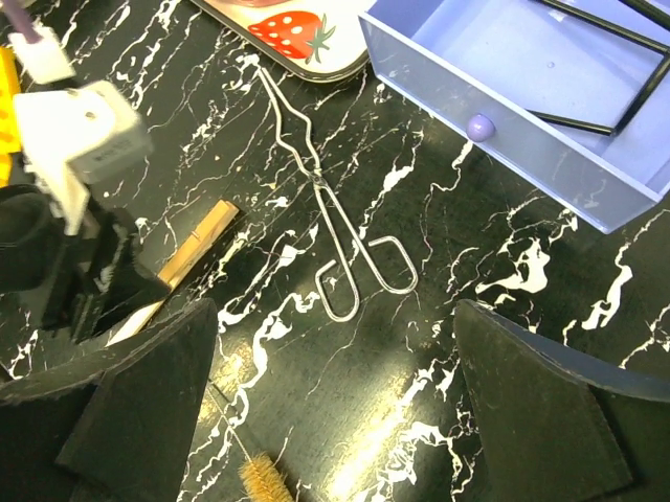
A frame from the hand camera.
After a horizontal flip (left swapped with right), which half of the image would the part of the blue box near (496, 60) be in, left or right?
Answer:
left
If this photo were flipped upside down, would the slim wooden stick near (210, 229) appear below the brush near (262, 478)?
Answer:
yes
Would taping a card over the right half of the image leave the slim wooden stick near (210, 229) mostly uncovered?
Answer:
yes
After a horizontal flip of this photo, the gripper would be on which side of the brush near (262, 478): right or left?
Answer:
left
